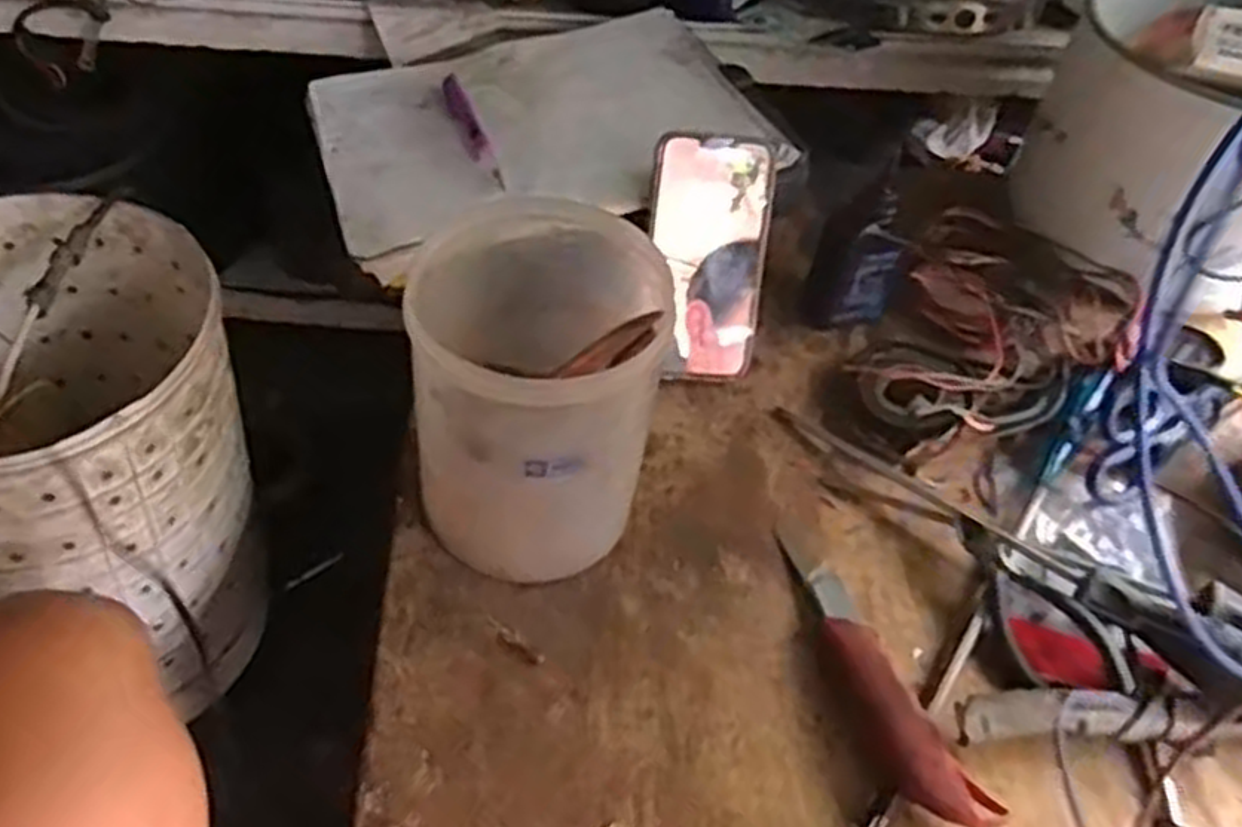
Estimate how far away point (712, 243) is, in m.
0.69
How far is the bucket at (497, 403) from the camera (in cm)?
58.6
